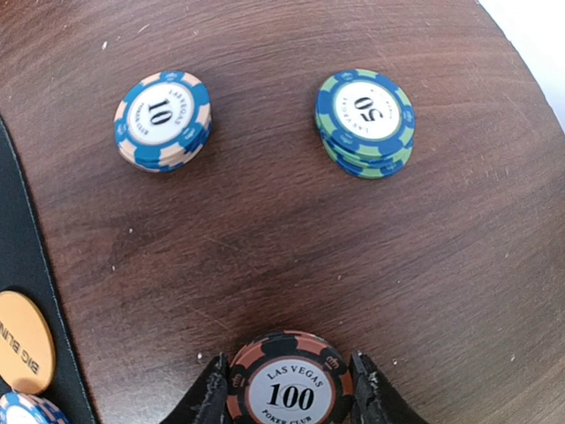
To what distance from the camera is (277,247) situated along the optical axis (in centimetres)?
11.0

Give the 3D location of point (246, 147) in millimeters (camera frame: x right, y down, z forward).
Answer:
(-16, -25, 117)

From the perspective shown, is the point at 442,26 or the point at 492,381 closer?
the point at 492,381

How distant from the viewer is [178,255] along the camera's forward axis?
0.11 metres

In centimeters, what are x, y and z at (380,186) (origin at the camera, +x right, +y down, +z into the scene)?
(3.7, -0.9, 11.7)

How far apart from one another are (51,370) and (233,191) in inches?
4.43

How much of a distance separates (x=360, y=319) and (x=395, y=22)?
0.503 ft

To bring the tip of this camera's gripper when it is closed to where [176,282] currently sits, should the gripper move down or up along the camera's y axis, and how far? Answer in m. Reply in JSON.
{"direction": "up", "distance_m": 0.027}

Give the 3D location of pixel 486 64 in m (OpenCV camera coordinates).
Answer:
(0.120, -0.087, 0.137)

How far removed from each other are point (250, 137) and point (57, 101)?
0.11 m

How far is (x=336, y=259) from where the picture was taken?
0.11 metres

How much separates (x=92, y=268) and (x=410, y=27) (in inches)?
7.83

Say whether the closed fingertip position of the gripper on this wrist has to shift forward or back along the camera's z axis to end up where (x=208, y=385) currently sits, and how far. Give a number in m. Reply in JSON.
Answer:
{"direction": "back", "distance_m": 0.021}

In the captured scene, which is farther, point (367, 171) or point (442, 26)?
point (442, 26)

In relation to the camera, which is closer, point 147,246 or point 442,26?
point 147,246

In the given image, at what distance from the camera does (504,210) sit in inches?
4.65

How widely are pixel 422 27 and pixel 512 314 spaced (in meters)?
0.16

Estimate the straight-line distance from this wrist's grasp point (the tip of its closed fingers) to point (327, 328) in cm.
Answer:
2.1

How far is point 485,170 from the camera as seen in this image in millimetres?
122

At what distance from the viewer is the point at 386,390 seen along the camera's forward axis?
2.60 inches

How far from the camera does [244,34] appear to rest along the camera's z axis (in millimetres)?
130

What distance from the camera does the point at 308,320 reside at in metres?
0.10

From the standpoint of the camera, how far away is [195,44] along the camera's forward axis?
0.418 ft

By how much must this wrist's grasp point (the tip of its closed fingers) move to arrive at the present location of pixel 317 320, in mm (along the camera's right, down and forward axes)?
(9, -14, 13)

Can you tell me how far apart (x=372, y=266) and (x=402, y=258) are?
0.042ft
